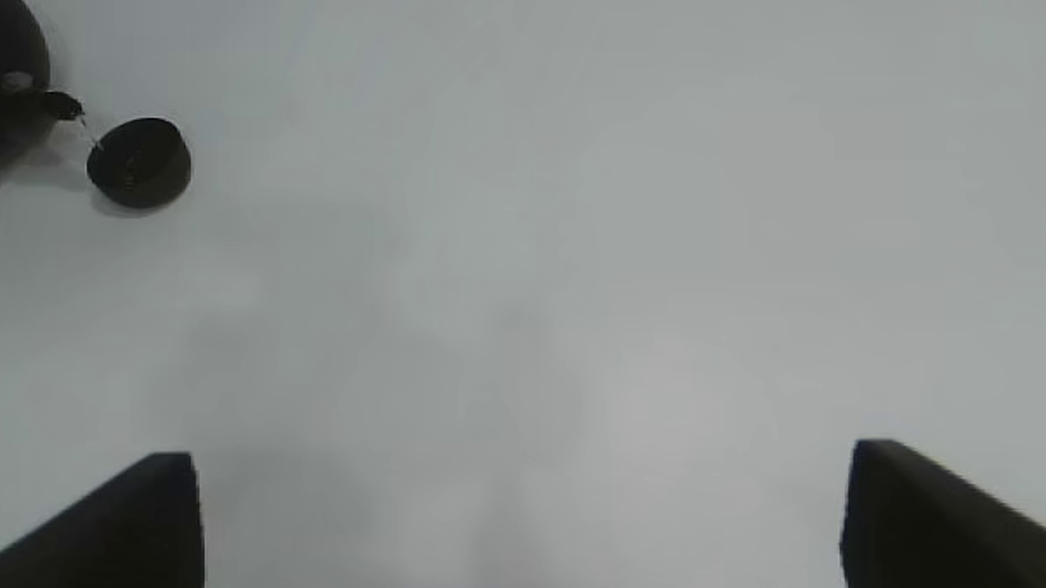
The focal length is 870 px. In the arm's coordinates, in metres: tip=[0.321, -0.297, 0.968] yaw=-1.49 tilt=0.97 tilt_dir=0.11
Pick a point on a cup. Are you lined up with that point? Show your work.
Cup: pixel (139, 162)
Going straight down, the gripper lands: below the image
Offset right in the image ~ -0.179 m
Offset up in the image ~ 0.244 m
Image right, in the arm's axes = (cos(yaw), sin(yaw)) = (cos(-1.49), sin(-1.49)) = (0.081, -0.997)
Image up, in the arm's axes = (-sin(yaw), cos(yaw)) = (0.997, 0.081)
Move = offset right * image right + offset up * image up = -0.179 * (0.081, -0.997) + 0.244 * (0.997, 0.081) = (0.229, 0.198) m
New position = tip + move = (0.321, -0.297) + (0.229, 0.198) = (0.550, -0.099) m
Distance to move = sqrt(0.229**2 + 0.198**2) = 0.303 m
Lined up (within 0.02 m)? 0.303 >= 0.02, so no
